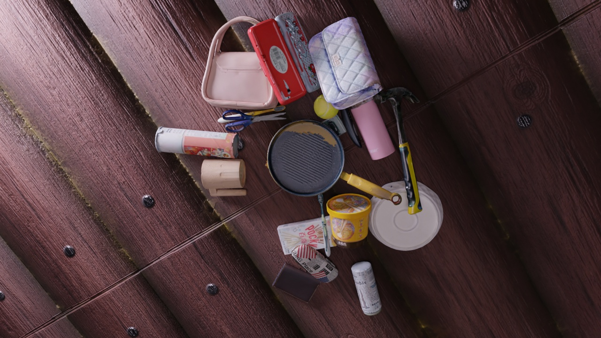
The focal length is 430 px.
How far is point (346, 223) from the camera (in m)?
1.10
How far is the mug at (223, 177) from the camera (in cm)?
119.1
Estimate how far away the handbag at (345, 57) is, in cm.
102.8
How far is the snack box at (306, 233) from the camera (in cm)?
122.8
